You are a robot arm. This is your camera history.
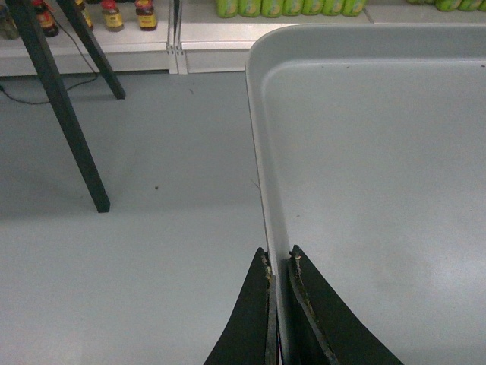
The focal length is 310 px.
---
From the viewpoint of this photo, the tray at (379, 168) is 13 cm away.
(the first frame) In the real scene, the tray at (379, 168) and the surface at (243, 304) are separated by 9 cm, point to point.
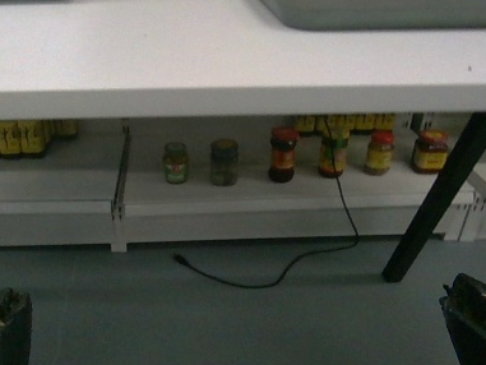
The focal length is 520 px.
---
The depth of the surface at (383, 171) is 142 cm.
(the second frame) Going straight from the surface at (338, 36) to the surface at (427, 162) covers 104 cm.
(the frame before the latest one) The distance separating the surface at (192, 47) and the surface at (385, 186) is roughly 136 cm.
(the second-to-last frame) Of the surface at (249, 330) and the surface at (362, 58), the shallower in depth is the surface at (249, 330).
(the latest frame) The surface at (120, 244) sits 131 cm from the camera.
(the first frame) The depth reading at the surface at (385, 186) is 12 cm.
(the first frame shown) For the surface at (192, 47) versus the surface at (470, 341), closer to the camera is the surface at (470, 341).
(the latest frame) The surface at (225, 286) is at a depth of 125 cm.
